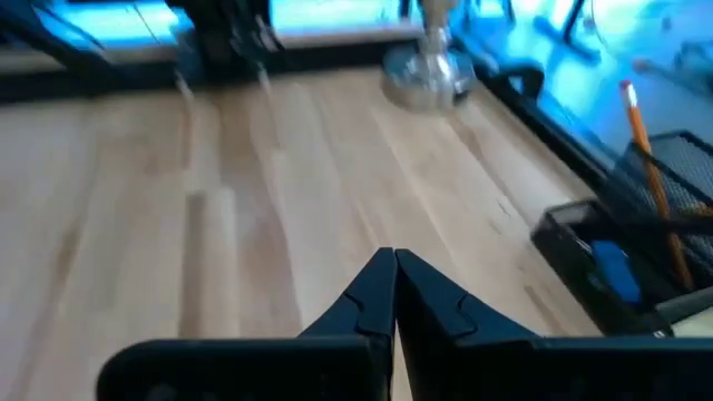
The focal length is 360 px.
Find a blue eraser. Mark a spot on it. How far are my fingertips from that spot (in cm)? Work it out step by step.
Where the fingertips would meet: at (398, 261), depth ≈ 10.9 cm
Blue eraser: at (607, 254), depth ≈ 27.6 cm
Ahead = object depth − fingertip depth = 27.6 − 10.9 = 16.7 cm
Right of the fingertips ≈ 17.8 cm
Down from the fingertips ≈ 2.3 cm
Distance = √(ahead² + right² + down²) = √(16.7² + 17.8² + 2.3²) = 24.5 cm
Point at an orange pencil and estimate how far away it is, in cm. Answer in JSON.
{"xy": [660, 189], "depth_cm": 26.1}
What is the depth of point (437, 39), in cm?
45.7
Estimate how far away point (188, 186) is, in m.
0.362
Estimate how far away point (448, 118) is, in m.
0.466
